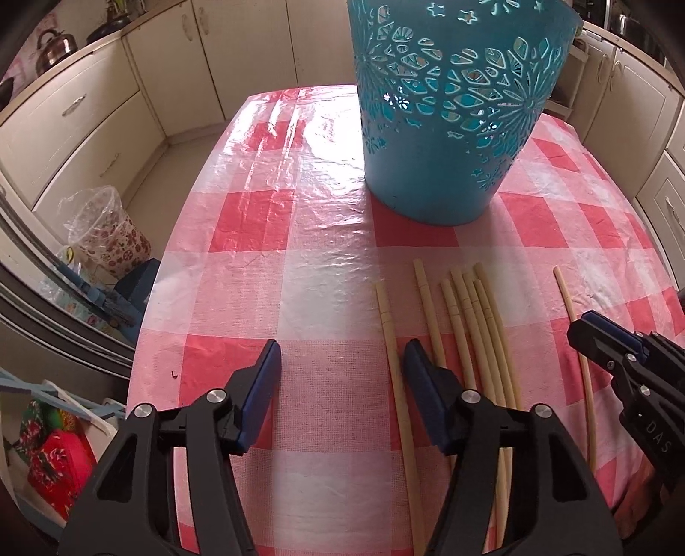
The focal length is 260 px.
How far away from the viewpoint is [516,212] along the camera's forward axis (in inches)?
6.78

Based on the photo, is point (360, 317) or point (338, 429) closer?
point (338, 429)

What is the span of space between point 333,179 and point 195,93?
1.190 metres

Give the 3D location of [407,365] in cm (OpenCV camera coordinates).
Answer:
(3.1, 4.0, 11.5)

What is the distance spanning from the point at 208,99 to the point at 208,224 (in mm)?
1162

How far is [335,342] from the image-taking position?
13.1 centimetres

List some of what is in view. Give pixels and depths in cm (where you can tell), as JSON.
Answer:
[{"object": "red-and-white checked tablecloth", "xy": [300, 240], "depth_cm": 16.4}, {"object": "plastic-lined bin", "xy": [107, 231]}, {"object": "blue perforated plastic basket", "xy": [450, 107], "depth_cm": 9.0}]

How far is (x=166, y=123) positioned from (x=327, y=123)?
1281mm

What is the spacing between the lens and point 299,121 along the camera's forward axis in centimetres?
23.8

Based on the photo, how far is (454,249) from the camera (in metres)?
0.157

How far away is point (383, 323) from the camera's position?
13.5 centimetres

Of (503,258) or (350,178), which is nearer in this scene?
(503,258)

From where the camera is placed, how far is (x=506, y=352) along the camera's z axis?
0.121 m

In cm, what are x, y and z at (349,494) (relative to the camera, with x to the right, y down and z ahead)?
(0.4, 10.0, 9.1)

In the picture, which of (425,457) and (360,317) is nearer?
(425,457)

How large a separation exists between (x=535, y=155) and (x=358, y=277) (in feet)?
0.861

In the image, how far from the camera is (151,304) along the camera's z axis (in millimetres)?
139

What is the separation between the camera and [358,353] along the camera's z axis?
127mm
